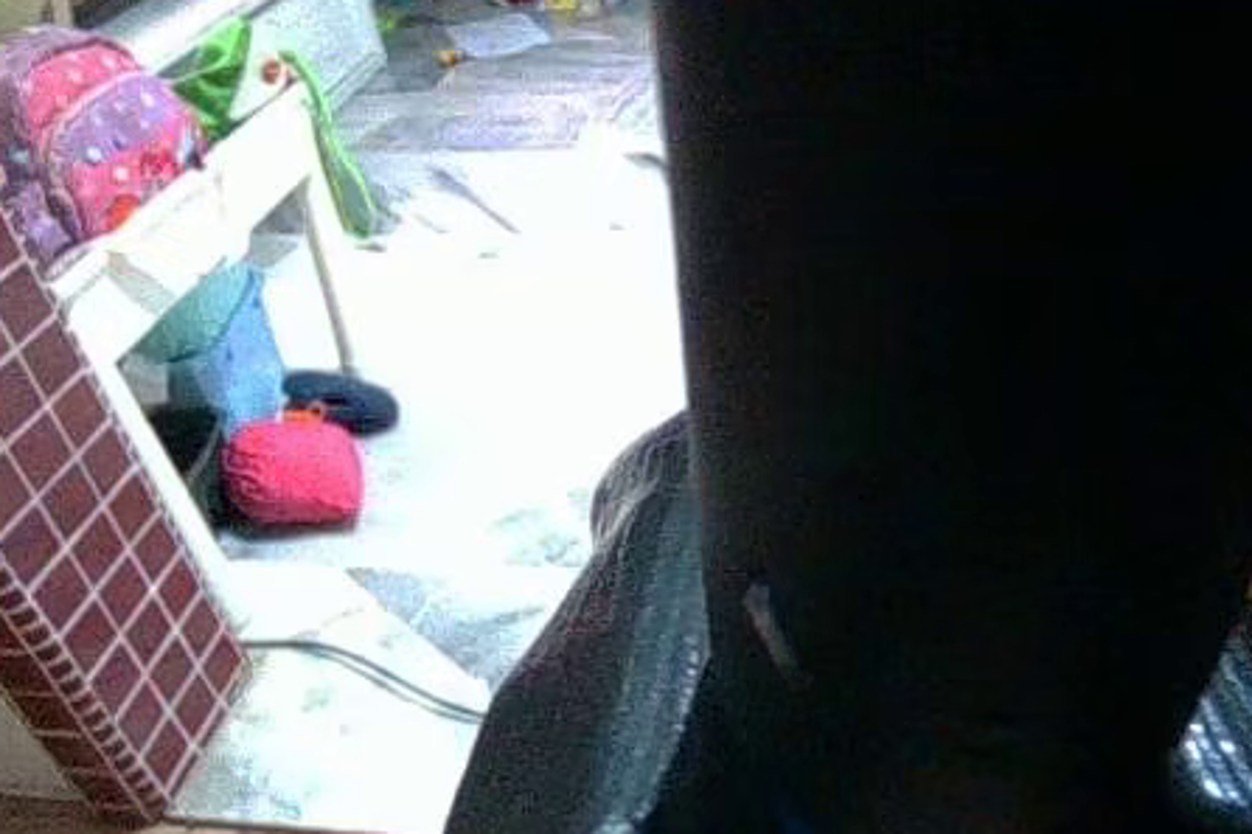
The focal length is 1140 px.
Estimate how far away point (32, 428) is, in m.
0.85
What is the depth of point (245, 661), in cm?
110.3
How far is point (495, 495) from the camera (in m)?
1.29
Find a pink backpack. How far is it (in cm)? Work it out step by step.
Pixel: (85, 136)
Edge pixels: (33, 29), (126, 215)
Size in the image = √((126 - 33)² + (215 - 29)²) = 208 px
Actual size ≈ 17.9 cm
Depth = focal length · actual size / size in the image = 1140 · 17.9 / 208 = 98.1 cm
